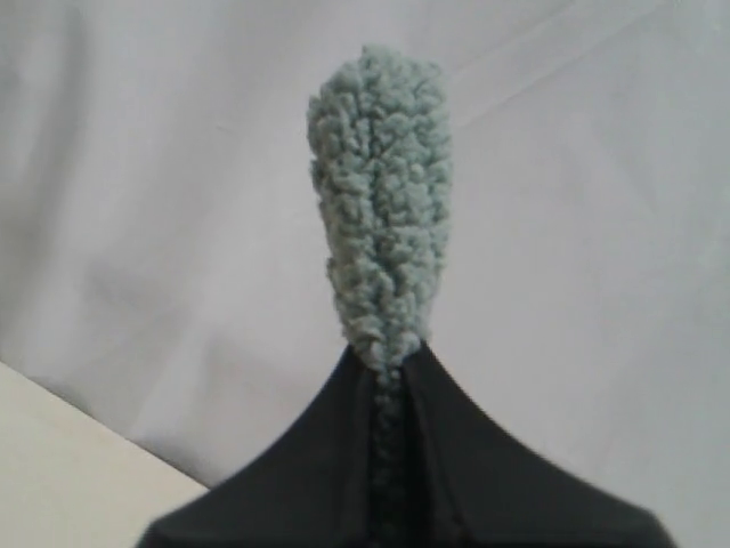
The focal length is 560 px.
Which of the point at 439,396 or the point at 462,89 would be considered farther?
the point at 462,89

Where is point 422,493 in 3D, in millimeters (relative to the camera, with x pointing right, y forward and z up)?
(8, 75, -32)

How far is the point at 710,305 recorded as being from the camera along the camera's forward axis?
361 millimetres

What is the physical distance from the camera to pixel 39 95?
0.371 metres

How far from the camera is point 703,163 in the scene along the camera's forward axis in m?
0.338

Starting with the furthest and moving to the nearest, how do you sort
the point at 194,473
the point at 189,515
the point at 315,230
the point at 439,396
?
the point at 194,473 → the point at 315,230 → the point at 439,396 → the point at 189,515

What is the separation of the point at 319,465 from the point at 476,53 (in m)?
0.314

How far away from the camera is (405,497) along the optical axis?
100 millimetres

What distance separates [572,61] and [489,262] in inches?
5.15

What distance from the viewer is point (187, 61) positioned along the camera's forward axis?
36.0 centimetres

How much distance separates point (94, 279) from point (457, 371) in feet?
0.897

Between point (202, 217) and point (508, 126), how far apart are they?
0.697ft

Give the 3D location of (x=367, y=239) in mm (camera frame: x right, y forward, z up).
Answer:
(1, 106, 2)

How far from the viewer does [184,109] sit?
1.212ft

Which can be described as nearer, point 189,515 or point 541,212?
point 189,515

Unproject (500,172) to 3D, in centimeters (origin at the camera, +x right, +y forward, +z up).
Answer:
(8.6, 35.5, 5.0)

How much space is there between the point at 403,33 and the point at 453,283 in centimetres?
16.3

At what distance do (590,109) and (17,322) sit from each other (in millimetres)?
434

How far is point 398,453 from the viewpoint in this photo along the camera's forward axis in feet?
0.329

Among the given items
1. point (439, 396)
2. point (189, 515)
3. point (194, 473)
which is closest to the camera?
point (189, 515)

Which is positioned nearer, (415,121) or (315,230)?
(415,121)

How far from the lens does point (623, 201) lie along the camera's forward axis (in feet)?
1.147

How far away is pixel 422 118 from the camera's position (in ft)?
0.356
